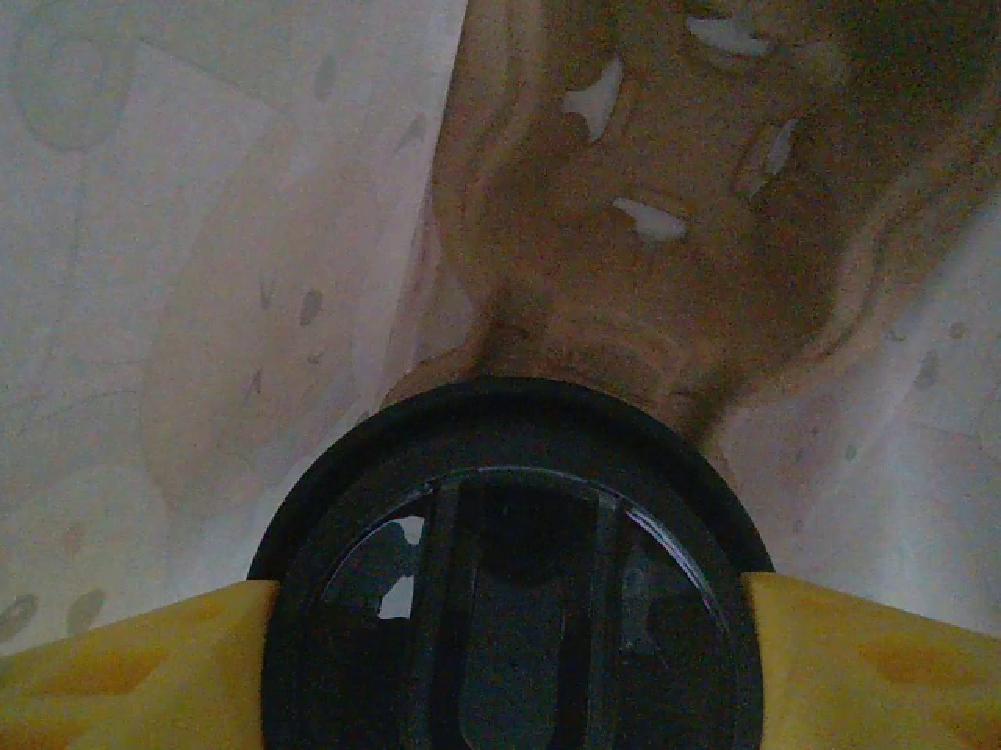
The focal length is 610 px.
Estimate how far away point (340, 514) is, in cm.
8.4
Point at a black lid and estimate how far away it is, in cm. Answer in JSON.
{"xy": [512, 585], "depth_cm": 8.1}
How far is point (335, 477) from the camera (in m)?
0.091
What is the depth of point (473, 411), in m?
0.091
